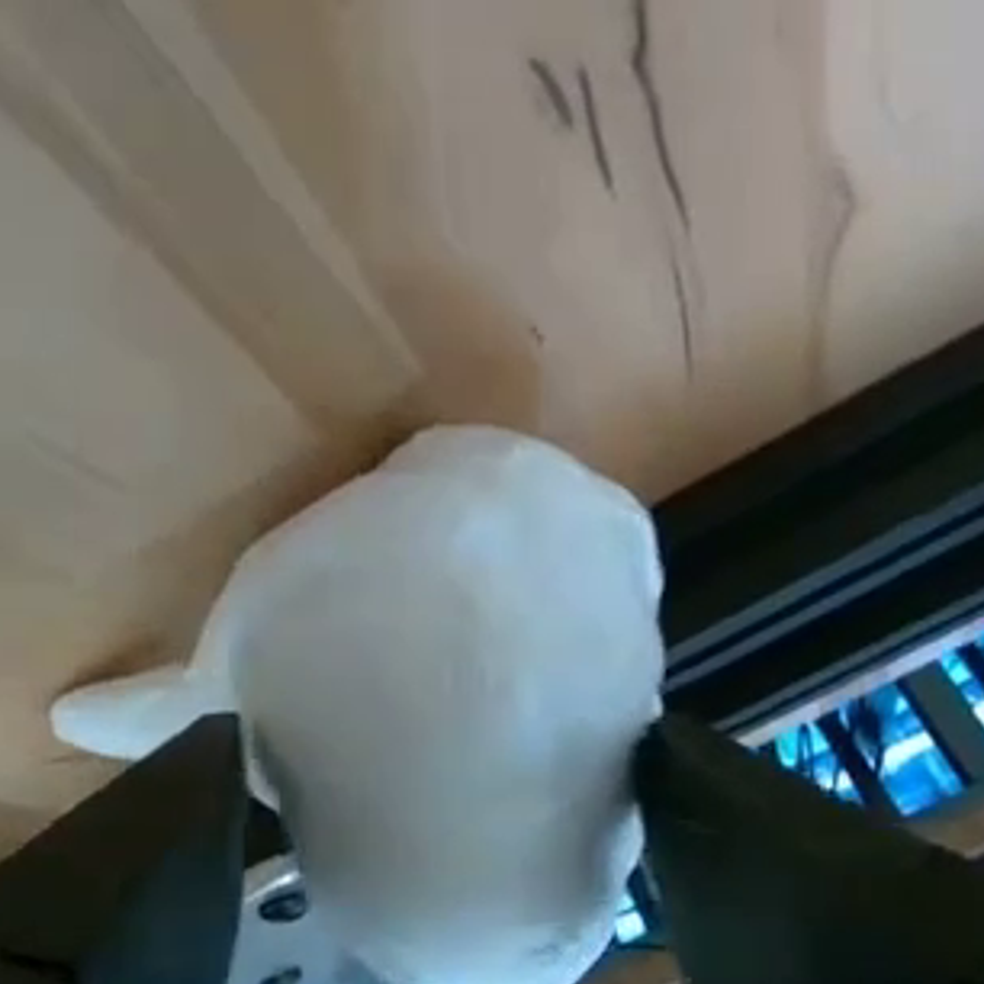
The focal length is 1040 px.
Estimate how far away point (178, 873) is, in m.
0.079
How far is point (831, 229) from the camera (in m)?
0.118
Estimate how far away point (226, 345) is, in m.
0.100
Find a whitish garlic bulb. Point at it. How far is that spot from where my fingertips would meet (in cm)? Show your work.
Where the fingertips would meet: pixel (447, 762), depth ~ 10.9 cm
Whitish garlic bulb: pixel (445, 709), depth ~ 9.8 cm
Forward = object depth - fingertip depth = 9.8 - 10.9 = -1.1 cm
Right of the fingertips ~ -0.1 cm
Down from the fingertips ~ -0.7 cm
Straight-line distance = sqrt(forward**2 + right**2 + down**2) = sqrt((-1.1)**2 + (-0.1)**2 + (-0.7)**2) = 1.3 cm
